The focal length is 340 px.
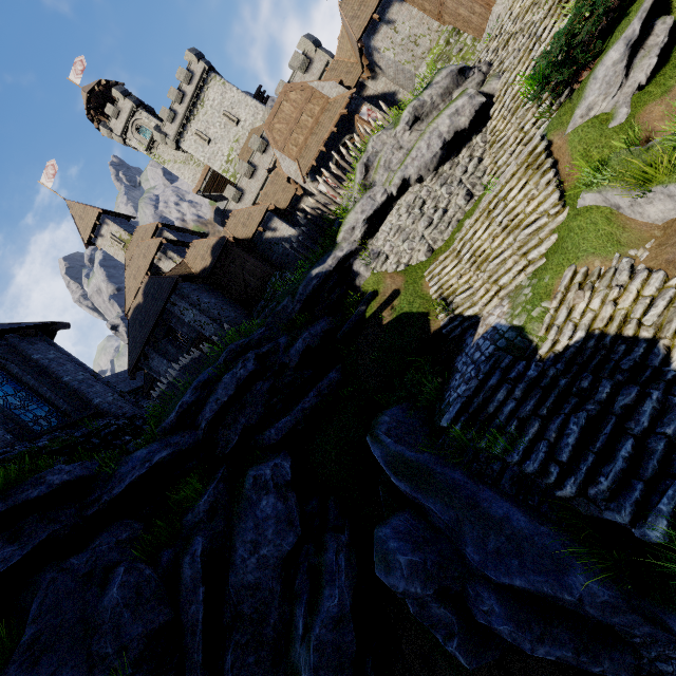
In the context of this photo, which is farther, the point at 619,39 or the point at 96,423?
the point at 96,423

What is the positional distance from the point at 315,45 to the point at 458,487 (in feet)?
142

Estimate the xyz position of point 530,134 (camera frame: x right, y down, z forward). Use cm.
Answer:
(621, -655, 1088)

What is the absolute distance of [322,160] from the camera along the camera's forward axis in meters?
23.0

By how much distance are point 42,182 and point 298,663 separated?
4714 centimetres

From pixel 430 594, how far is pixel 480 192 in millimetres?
13869

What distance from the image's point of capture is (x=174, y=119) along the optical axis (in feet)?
144

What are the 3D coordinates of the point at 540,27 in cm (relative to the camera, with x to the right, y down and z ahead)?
(625, -957, 1044)

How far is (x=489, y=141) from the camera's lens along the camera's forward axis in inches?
545

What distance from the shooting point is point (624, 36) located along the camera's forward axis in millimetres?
7047

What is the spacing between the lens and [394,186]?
1438 cm

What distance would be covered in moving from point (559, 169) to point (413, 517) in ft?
30.1

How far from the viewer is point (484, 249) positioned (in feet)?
35.7

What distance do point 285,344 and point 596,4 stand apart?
39.1 feet

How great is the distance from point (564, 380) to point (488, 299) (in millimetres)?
4256

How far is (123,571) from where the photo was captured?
25.4 feet

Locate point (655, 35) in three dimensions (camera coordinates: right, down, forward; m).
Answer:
(6.69, -6.38, 7.12)

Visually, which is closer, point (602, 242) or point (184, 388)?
point (602, 242)

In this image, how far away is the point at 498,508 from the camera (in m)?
5.97

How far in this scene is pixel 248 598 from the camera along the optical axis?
27.1 feet

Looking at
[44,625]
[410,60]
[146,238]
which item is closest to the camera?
[44,625]

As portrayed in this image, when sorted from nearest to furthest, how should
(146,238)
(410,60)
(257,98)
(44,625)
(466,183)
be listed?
(44,625)
(466,183)
(410,60)
(146,238)
(257,98)

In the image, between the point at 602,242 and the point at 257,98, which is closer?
the point at 602,242
